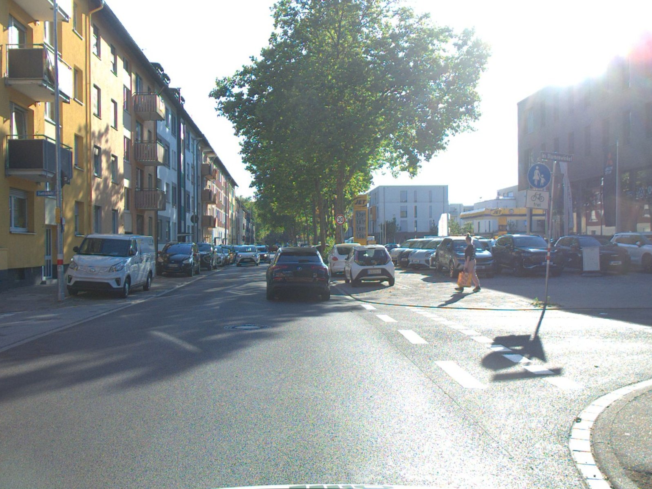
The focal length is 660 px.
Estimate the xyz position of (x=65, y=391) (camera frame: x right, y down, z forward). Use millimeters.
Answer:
(-2722, 1465, 6809)

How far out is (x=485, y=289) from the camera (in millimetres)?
20191

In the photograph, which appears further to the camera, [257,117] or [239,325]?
[257,117]

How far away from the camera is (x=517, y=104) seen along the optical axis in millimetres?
57829

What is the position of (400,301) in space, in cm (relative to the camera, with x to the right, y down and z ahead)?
(201, 146, 1784)

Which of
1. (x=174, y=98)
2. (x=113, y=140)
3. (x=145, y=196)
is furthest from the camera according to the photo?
(x=174, y=98)

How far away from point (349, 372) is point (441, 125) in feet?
89.6

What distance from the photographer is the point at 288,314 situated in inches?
556

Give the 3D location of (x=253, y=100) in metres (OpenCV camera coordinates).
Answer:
(-4.08, -7.69, 36.76)

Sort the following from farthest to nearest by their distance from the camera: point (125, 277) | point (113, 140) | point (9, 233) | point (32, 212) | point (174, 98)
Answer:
point (174, 98) → point (113, 140) → point (32, 212) → point (9, 233) → point (125, 277)

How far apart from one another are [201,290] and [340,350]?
14.3 metres

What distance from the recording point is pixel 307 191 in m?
61.2

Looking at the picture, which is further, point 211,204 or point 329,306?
point 211,204

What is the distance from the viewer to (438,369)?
8.09 m

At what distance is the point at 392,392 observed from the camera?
663cm

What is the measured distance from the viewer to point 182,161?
57.0 meters

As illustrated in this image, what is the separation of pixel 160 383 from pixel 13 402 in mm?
1444

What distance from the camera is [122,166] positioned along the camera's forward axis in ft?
120

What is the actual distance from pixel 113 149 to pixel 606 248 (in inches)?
968

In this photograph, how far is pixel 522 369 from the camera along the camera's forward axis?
26.3ft

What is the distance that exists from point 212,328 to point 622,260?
69.8 feet

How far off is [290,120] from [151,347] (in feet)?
90.1

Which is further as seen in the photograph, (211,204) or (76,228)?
(211,204)
